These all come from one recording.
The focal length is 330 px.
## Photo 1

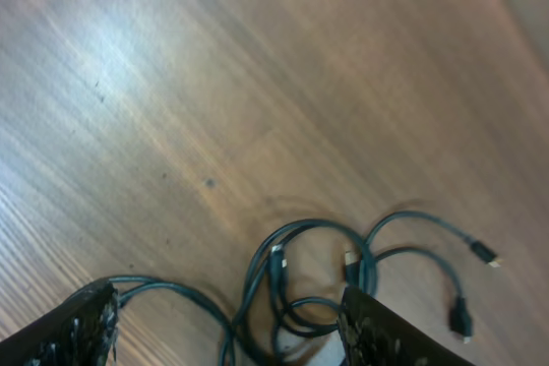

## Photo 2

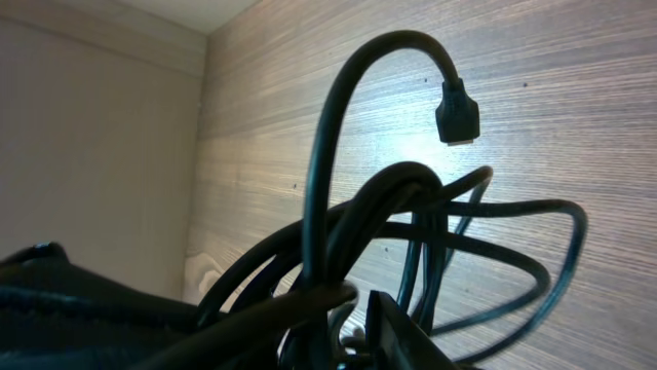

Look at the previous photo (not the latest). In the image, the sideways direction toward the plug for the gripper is right.
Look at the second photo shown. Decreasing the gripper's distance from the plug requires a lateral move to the right.
